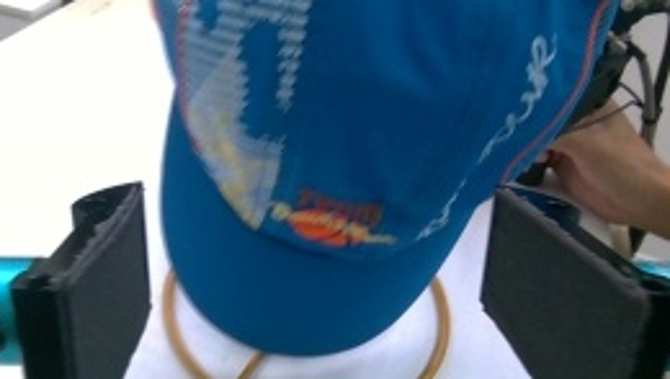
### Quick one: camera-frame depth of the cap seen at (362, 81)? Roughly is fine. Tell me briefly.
Roughly 5 inches from the viewpoint.

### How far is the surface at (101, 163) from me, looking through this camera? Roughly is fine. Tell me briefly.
The depth is 15 inches.

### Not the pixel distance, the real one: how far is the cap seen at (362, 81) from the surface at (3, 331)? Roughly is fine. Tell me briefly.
They're about 4 inches apart.

